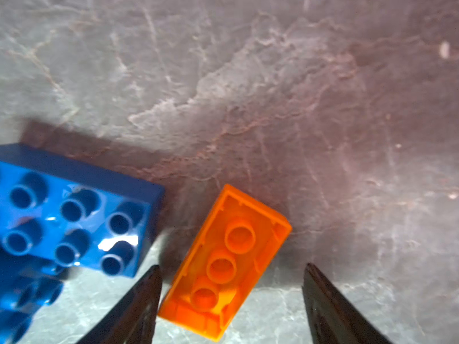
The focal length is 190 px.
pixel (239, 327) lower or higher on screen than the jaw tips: lower
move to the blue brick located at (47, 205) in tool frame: left by 6.4 centimeters, up by 4.5 centimeters, back by 0.6 centimeters
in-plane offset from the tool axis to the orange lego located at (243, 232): right by 0.7 centimeters, up by 2.9 centimeters
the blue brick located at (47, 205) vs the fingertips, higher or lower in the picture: higher
